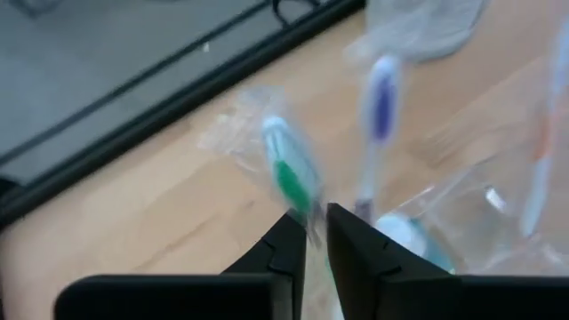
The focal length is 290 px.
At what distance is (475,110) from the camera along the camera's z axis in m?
0.253

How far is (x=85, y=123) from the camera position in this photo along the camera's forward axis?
146.9cm

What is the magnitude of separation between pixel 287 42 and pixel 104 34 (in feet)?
6.149

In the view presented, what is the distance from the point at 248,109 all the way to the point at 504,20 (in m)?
0.273

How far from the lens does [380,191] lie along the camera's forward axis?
0.784 ft

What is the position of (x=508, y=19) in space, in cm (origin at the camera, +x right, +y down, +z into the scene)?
(22.3, -14.4, 28.5)

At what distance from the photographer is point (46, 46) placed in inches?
68.67

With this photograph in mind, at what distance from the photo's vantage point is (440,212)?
0.225m

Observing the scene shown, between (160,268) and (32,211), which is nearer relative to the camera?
(160,268)

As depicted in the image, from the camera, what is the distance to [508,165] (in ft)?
0.755

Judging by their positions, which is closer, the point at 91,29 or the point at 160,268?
the point at 160,268

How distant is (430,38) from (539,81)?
0.104 m

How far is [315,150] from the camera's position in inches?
10.35

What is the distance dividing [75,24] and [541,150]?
7.698ft

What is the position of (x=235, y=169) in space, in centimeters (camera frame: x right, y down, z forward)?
(-4.8, 0.6, 26.9)

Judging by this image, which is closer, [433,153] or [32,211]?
[433,153]

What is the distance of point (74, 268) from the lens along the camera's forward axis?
0.256 meters
